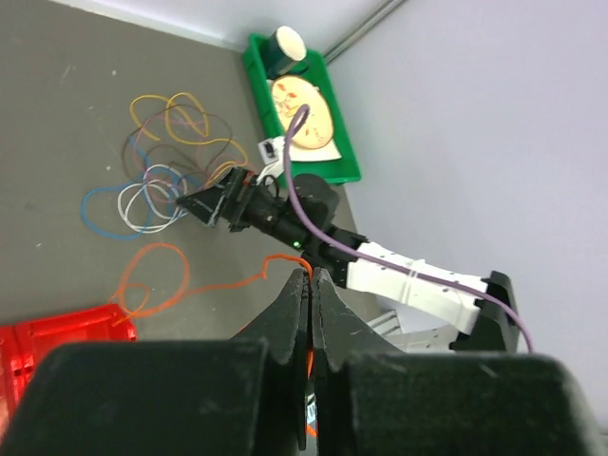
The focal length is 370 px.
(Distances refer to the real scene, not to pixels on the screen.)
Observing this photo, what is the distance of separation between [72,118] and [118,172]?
0.351 ft

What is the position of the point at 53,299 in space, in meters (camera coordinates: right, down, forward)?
(-0.353, 0.098, 0.508)

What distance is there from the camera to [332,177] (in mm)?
981

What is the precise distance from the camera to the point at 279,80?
90.8cm

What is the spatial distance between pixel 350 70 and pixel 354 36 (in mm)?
86

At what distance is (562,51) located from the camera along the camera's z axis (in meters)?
0.692

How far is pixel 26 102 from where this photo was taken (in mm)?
553

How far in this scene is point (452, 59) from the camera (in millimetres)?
832

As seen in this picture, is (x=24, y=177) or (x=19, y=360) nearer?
(x=19, y=360)

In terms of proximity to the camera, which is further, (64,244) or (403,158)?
(403,158)

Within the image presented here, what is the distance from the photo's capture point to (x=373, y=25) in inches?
37.48

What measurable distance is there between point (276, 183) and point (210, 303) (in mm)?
254

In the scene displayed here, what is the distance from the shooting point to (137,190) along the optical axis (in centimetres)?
63.0

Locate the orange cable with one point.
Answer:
(156,275)

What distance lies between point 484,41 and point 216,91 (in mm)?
587

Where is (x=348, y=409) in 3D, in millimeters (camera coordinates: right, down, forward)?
(4, 19, 38)

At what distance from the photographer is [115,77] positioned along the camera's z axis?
2.165 ft

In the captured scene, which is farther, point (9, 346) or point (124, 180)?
point (124, 180)
